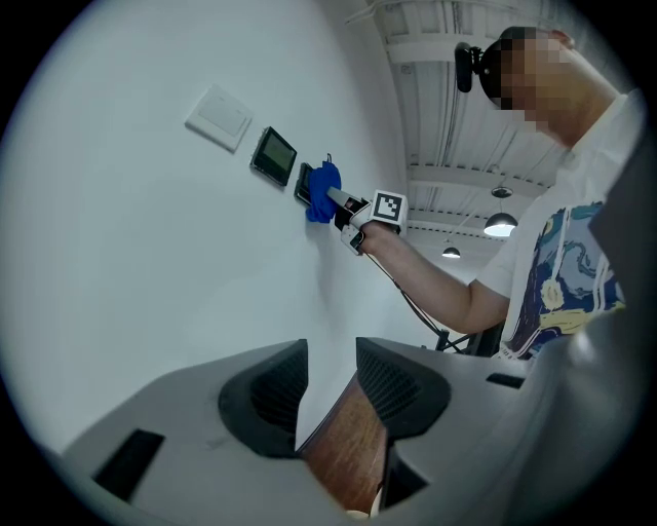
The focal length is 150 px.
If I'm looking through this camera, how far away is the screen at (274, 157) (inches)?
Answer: 10.0 in.
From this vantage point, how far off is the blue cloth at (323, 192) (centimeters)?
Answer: 36.9 cm.
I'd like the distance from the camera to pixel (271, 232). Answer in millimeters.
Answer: 299 mm.
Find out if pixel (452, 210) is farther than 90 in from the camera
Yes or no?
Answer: Yes.
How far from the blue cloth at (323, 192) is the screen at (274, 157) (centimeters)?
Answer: 14.8 cm.
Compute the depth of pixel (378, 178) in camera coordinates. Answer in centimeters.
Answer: 94.8 cm.
